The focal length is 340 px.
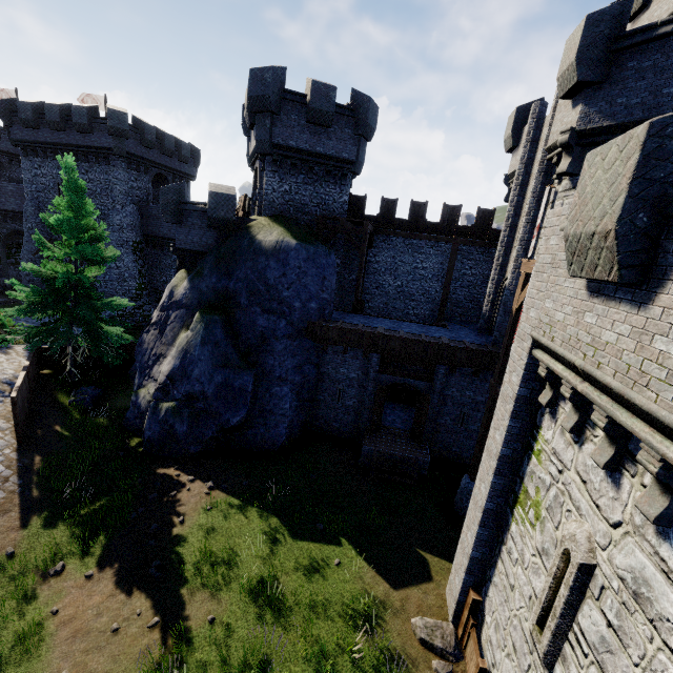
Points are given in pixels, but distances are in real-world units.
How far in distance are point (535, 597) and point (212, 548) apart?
884 centimetres

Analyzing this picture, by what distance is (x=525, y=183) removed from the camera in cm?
1645

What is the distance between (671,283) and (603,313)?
1.14 m

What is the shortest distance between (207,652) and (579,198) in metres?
12.0

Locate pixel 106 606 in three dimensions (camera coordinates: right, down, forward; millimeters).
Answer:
(-5985, 7026, 8766)

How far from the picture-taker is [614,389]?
425 cm

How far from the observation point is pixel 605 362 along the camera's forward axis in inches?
181

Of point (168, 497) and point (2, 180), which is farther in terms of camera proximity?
point (2, 180)

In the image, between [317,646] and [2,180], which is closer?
[317,646]

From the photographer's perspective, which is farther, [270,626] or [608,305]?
[270,626]

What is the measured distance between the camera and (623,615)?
4.23 meters

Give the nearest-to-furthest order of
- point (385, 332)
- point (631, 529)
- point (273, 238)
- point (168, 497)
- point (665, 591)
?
point (665, 591) → point (631, 529) → point (168, 497) → point (385, 332) → point (273, 238)

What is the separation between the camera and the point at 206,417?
1470cm

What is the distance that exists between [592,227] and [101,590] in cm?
1367

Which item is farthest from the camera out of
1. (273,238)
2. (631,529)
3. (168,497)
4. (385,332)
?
(273,238)

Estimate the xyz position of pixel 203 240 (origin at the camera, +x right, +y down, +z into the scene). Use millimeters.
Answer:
(-7301, -5281, 18469)

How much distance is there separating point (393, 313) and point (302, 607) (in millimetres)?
16660

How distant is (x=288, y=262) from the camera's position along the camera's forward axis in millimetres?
16438

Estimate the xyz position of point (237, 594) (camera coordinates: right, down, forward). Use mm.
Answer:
(-2729, 7090, 9242)

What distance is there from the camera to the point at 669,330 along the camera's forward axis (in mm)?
3646

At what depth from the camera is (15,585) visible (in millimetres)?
8875

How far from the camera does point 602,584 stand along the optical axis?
4664mm

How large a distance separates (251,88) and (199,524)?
19187 millimetres
